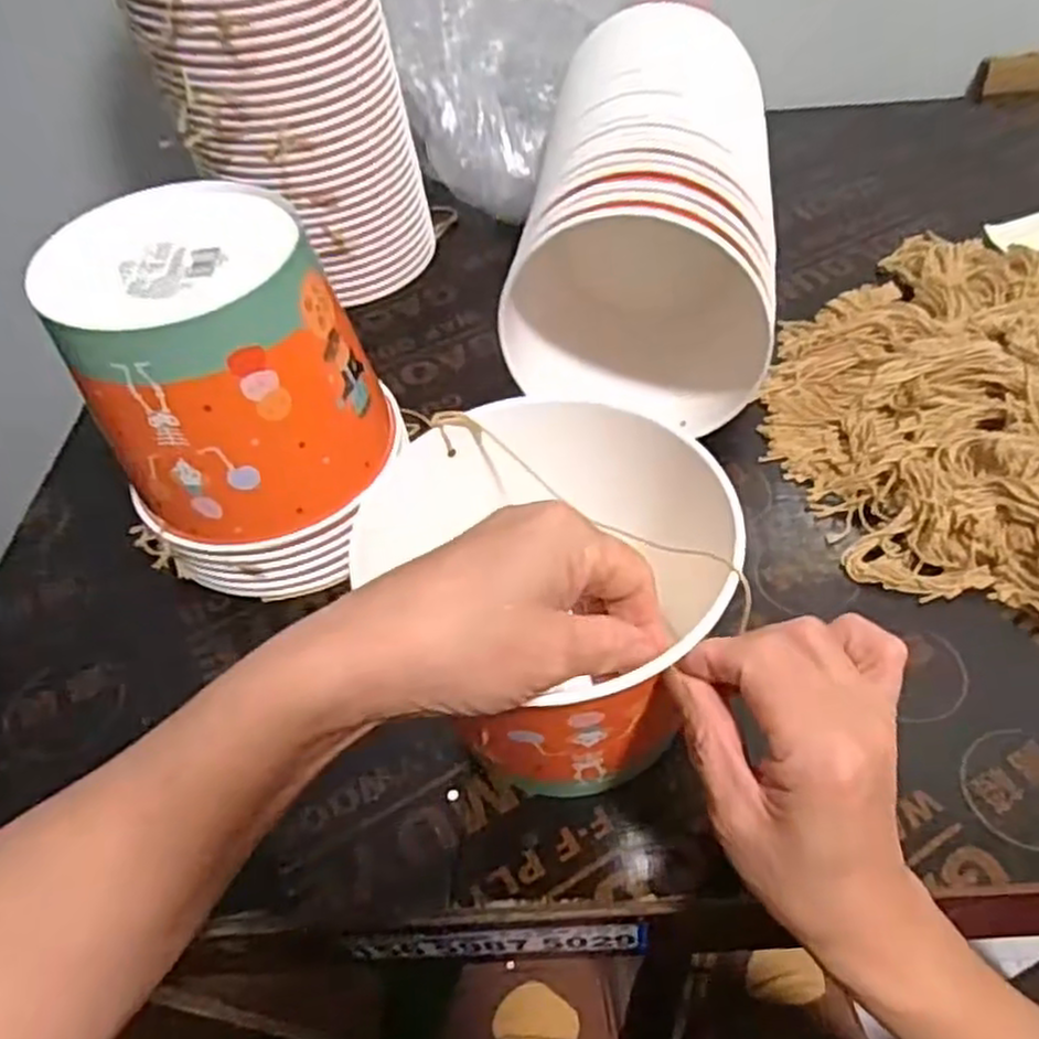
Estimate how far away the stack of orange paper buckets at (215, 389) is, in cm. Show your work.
Opposite edges: (130, 194), (334, 587)
Real size ≈ 25.3 cm
Size in pixels = √((334 - 130)² + (587 - 194)²) = 443 px
Focal length ≈ 800 px
Distance from the camera = focal length × real size / size in pixels = 800 × 25.3 / 443 = 45.7 cm
